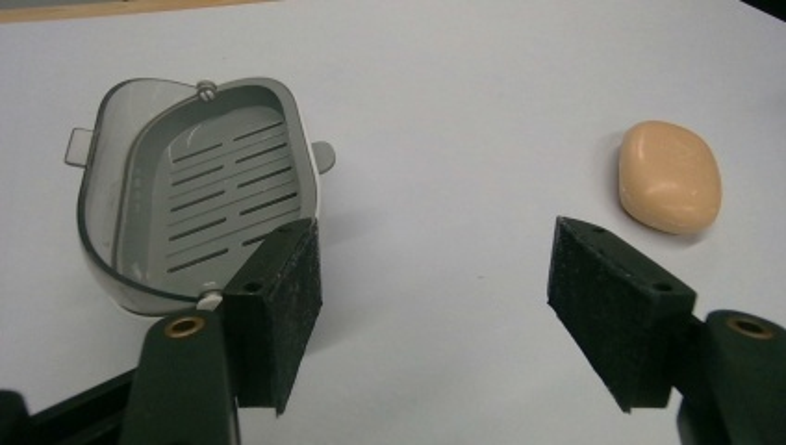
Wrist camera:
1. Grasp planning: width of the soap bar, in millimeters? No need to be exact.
58 mm
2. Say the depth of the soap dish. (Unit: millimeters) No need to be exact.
182 mm
